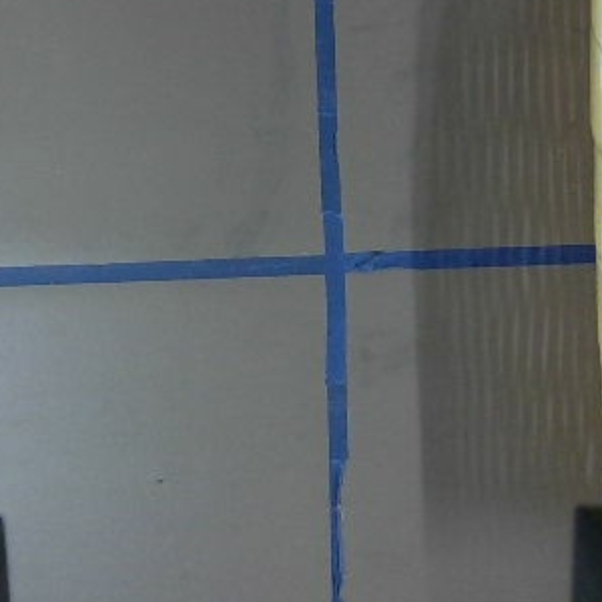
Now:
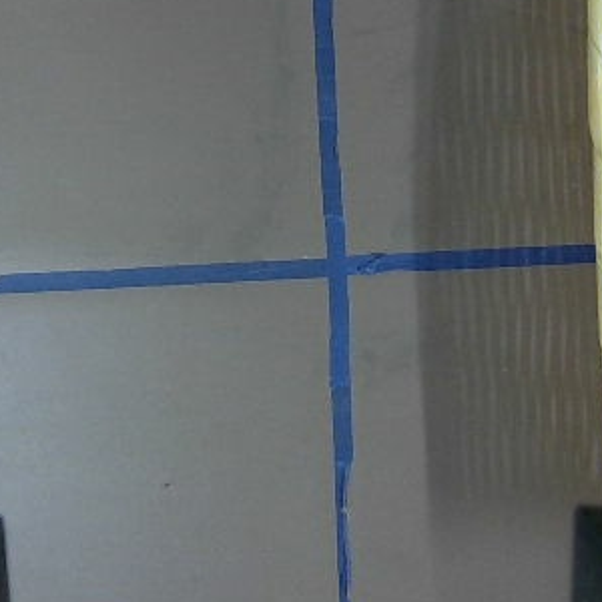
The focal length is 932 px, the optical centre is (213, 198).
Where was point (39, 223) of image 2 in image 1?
[34, 216]
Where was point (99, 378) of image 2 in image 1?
[93, 373]
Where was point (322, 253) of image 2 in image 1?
[320, 250]
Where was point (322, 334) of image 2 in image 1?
[318, 331]
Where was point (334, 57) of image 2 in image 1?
[334, 52]
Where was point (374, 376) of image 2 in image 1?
[370, 374]
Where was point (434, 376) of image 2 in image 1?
[430, 375]
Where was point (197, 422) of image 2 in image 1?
[192, 418]
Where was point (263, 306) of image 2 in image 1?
[260, 302]
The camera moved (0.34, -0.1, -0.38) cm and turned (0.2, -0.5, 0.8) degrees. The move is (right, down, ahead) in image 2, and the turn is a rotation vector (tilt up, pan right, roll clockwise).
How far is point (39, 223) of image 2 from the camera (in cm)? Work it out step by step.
In image 1: (34, 216)
Lens distortion: small
Corrected for the turn = (34, 216) rotated by (-0.2, 0.5, -0.8) degrees = (43, 222)
Disparity in x = 43 − 39 = 4 px, too small to triangulate
Estimated depth ≈ 48.0 cm
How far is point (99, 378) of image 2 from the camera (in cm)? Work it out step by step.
In image 1: (93, 373)
Lens distortion: small
Corrected for the turn = (93, 373) rotated by (-0.2, 0.5, -0.8) degrees = (104, 378)
Disparity in x = 104 − 99 = 5 px, too small to triangulate
Estimated depth ≈ 48.3 cm
